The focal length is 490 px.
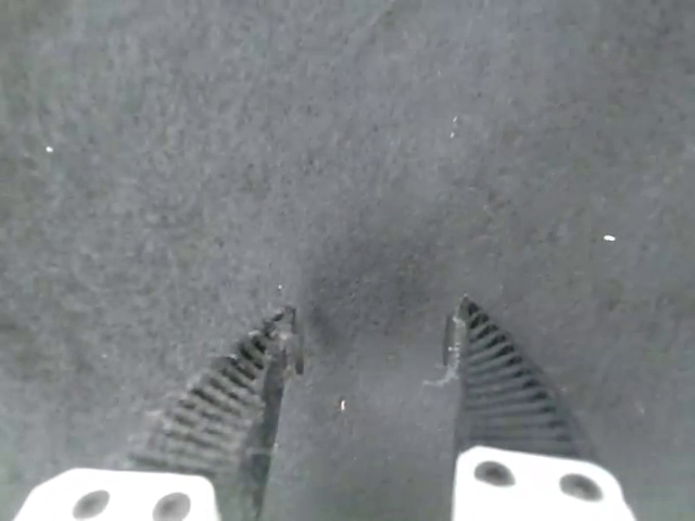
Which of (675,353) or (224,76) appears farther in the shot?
(675,353)

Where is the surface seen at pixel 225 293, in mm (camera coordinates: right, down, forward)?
(-30, 10, 125)

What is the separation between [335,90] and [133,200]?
0.178 ft

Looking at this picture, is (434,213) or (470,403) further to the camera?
(434,213)

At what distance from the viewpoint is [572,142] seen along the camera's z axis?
0.403 feet

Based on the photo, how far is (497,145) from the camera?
122mm

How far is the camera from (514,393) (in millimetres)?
92

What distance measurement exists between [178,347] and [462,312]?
0.072 meters

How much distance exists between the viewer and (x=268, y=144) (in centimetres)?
11.7

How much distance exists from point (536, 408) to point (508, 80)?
75mm

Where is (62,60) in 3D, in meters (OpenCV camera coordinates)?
(-0.061, -0.042, 0.108)

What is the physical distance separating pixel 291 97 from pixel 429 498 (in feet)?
0.395

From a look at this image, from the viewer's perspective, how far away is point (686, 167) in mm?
127

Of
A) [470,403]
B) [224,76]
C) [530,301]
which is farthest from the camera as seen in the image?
[530,301]

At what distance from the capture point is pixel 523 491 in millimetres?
71

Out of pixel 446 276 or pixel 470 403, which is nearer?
pixel 470 403

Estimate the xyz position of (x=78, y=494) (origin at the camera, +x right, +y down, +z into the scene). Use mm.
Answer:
(-38, 35, 71)

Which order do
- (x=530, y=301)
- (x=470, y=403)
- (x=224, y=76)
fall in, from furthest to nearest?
(x=530, y=301)
(x=224, y=76)
(x=470, y=403)

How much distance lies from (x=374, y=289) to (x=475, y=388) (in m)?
0.042

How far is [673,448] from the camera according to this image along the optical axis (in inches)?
5.93

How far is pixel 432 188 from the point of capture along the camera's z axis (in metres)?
0.123

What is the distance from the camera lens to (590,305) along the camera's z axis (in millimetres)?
135
